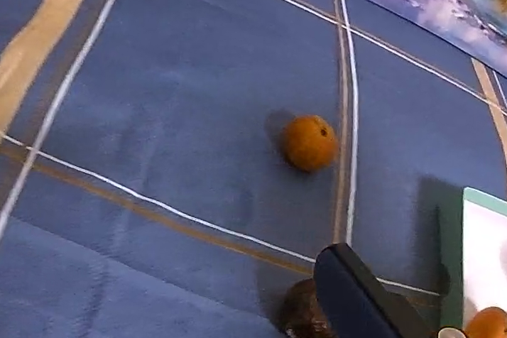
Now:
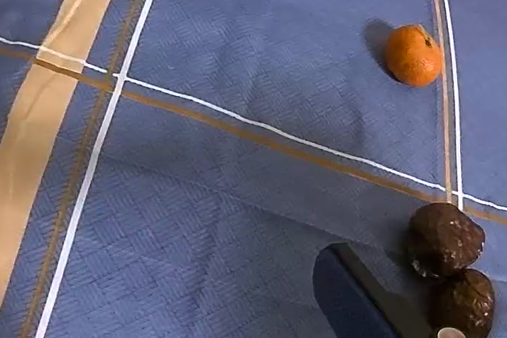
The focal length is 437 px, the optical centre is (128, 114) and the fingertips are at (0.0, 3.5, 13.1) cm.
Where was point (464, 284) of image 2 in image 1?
out of view
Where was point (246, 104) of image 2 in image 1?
[142, 182]
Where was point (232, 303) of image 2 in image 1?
out of view
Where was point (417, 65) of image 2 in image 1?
[310, 153]
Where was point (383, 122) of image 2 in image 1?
[272, 204]
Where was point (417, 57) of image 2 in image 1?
[311, 145]
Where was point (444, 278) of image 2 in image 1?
out of view
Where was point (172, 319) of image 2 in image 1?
out of view
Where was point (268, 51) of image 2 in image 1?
[169, 135]
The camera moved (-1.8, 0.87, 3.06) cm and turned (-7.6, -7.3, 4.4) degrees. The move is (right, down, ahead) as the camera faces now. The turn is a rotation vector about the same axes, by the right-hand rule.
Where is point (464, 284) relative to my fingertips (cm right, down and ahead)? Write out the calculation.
In image 1: out of view, so can't triangulate
Depth ≈ 14.4 cm
Right of the camera ≈ 15.3 cm
Down from the camera ≈ 7.7 cm
From the fingertips = (right, down, depth) − fingertips = (15.3, 7.7, 14.4) − (0.0, 3.5, 13.1) = (15.3, 4.2, 1.3) cm
Between the fingers? no
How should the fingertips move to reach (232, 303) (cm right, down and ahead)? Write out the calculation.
In image 1: out of view, so can't triangulate
Depth ≈ 16.7 cm
Right of the camera ≈ 4.4 cm
Down from the camera ≈ 7.9 cm
From the fingertips = (right, down, depth) − fingertips = (4.4, 7.9, 16.7) − (0.0, 3.5, 13.1) = (4.4, 4.4, 3.6) cm
Between the fingers? no
